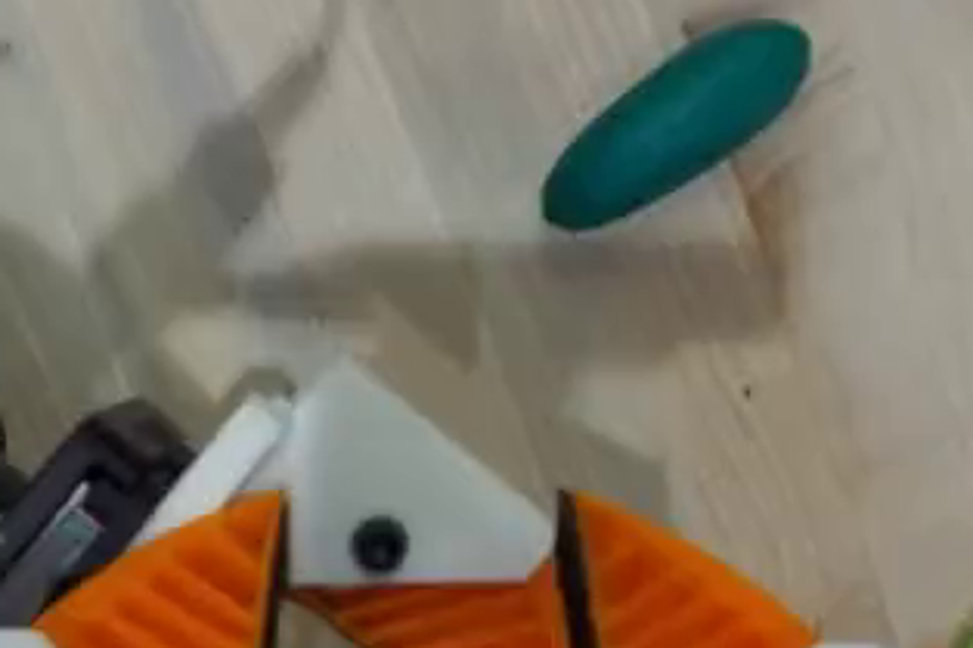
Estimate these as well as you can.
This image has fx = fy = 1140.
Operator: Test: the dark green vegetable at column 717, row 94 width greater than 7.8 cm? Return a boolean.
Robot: false
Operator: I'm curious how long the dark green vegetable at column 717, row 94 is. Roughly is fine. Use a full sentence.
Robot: The longest visible dimension of the dark green vegetable at column 717, row 94 is 9 cm.
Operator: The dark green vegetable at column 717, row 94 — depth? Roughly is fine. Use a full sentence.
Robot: The dark green vegetable at column 717, row 94 appears at a camera distance of 33 cm.
